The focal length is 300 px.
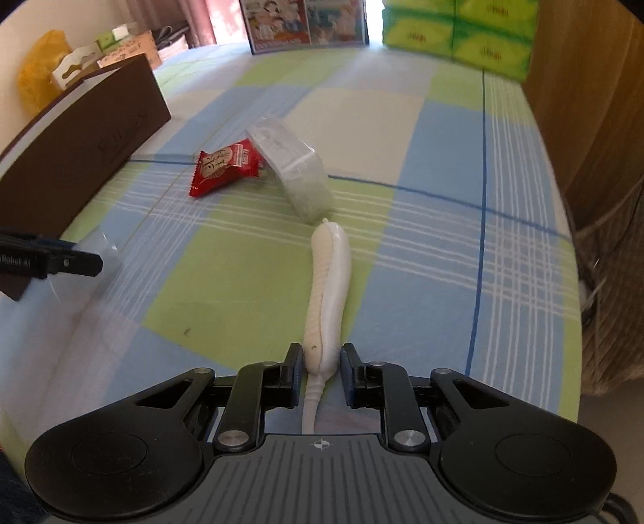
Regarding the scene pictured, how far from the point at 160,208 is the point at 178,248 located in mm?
67

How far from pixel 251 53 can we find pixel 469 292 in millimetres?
586

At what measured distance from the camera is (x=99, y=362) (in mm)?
185

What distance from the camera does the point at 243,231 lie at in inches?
9.22

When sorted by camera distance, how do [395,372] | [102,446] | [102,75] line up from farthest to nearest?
[102,75]
[395,372]
[102,446]

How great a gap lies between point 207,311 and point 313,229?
0.322ft

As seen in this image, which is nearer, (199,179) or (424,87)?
(199,179)

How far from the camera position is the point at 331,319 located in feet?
0.492

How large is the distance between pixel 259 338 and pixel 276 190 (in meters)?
0.133

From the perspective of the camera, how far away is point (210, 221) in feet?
0.803

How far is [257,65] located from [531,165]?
0.452 metres

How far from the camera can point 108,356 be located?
18.8 centimetres

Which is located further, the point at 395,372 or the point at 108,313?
the point at 108,313

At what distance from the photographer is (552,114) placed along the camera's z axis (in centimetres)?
43.4

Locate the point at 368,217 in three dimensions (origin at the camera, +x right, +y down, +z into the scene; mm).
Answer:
(36, -47, 226)

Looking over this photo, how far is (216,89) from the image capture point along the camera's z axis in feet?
1.286

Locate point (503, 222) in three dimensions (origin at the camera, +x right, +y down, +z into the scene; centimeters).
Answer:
(14.9, -4.6, 21.0)

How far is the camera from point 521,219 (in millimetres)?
210

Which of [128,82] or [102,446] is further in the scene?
[128,82]

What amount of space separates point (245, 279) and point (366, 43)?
1.636ft

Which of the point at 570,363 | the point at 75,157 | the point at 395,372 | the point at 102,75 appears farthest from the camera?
the point at 102,75

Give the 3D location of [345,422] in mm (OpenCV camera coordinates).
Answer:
(14, 79, 154)

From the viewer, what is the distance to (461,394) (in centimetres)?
7.8
